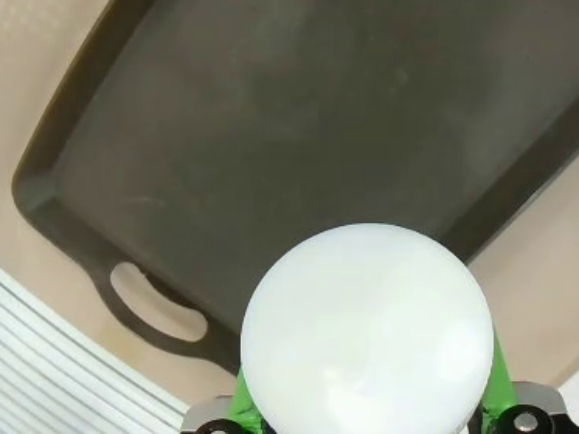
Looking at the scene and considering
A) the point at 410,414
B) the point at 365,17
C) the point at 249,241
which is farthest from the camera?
the point at 249,241

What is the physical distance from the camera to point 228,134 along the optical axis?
37.1 centimetres

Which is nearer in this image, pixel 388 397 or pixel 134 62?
pixel 388 397

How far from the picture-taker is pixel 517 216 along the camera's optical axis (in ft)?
1.209

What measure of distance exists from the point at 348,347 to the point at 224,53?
28.3 centimetres

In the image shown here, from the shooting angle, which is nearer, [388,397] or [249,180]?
[388,397]

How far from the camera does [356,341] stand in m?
0.105

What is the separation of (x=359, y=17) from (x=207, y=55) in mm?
99

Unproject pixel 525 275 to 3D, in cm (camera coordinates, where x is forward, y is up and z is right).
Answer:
(38.5, -4.3, 17.1)

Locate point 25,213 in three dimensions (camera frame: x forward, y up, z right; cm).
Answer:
(39.0, 0.3, -19.7)

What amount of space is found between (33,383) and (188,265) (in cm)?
44.1

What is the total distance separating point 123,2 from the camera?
1.066 feet

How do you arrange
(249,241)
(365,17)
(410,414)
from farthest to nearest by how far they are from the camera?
(249,241) > (365,17) > (410,414)

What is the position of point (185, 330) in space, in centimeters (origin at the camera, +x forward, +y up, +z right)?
(43.6, -8.9, -8.3)

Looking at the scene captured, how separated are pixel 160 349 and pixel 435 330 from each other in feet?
1.275

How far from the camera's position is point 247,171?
0.380 meters

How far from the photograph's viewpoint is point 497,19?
0.317 metres

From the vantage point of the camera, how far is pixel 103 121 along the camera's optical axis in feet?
1.245

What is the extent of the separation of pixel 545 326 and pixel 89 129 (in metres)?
0.371

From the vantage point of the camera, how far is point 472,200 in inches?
14.36

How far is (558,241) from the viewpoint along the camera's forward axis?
37.0 cm

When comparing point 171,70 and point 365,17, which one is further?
point 171,70
